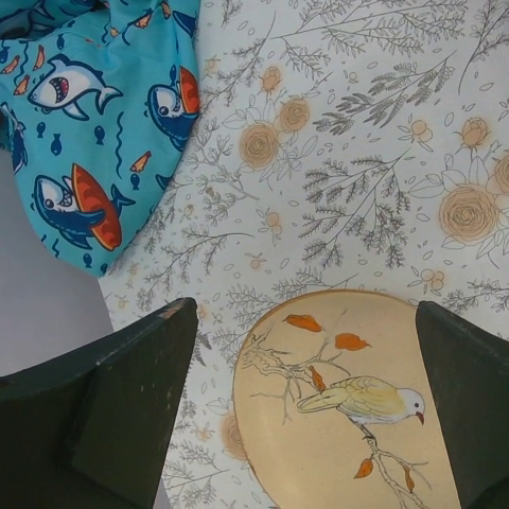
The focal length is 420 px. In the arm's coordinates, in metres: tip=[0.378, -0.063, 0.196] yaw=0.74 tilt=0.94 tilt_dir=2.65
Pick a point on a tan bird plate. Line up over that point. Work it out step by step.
Tan bird plate: at (345, 415)
Going straight down, the gripper lands at: (406, 280)
Gap right in the picture: about -0.047 m
Gap up in the picture: about -0.108 m
Picture right, in the arm's axes = (cos(yaw), sin(yaw)) = (cos(0.74), sin(0.74)) = (0.738, 0.674)
Picture up, in the arm's axes = (-sin(yaw), cos(yaw)) = (-0.674, 0.738)
Move = gap right * picture right + gap up * picture up = -0.047 * (0.738, 0.674) + (-0.108) * (-0.674, 0.738) = (0.038, -0.111) m
New position = tip + move = (0.378, -0.063) + (0.038, -0.111) = (0.416, -0.174) m
Distance to move = sqrt(0.038^2 + (-0.111)^2) = 0.117 m
Already lined up (within 0.02 m)? 0.117 >= 0.02, so no
